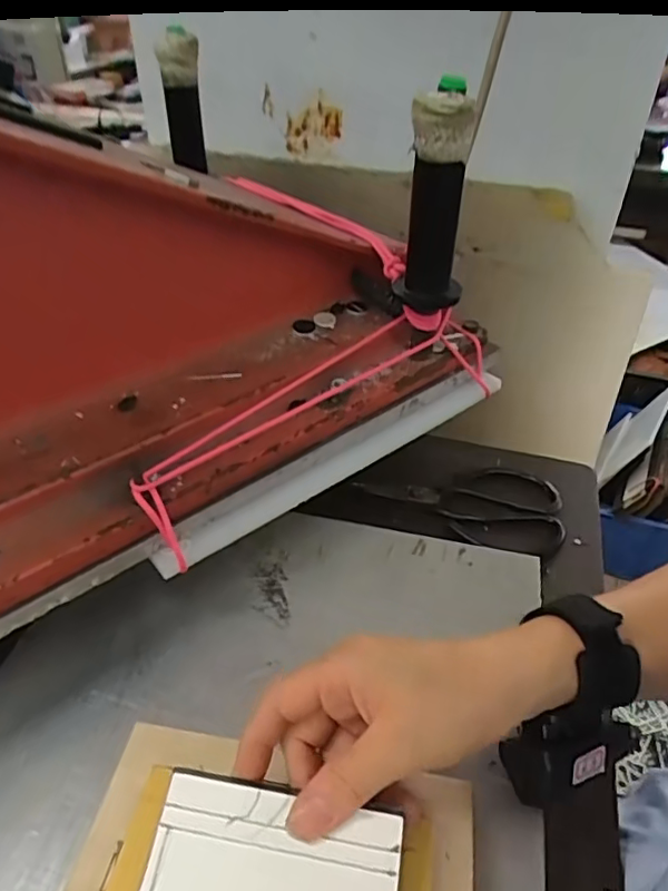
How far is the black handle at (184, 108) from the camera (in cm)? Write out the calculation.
Edge pixels: (175, 25), (186, 168)
Real size ≈ 13.0 cm
Size in pixels = √((186 - 175)² + (168 - 25)²) = 143 px
Focal length ≈ 620 px
Distance from the camera = focal length · real size / size in pixels = 620 · 13.0 / 143 = 56.4 cm
